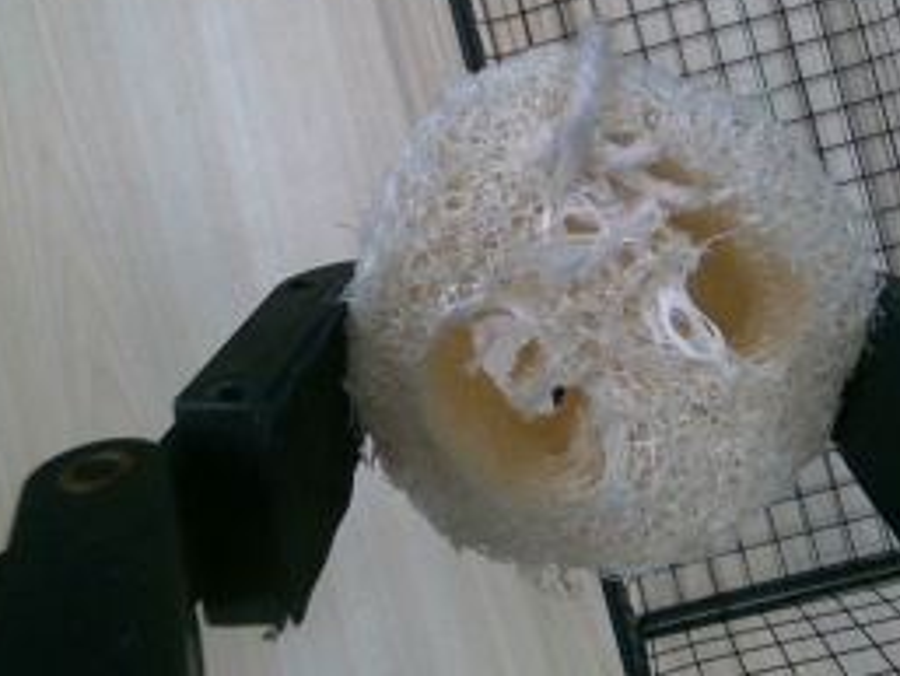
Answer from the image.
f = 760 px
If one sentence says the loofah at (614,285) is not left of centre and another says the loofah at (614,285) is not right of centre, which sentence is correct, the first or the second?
The first.
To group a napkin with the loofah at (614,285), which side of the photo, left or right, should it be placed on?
Right.
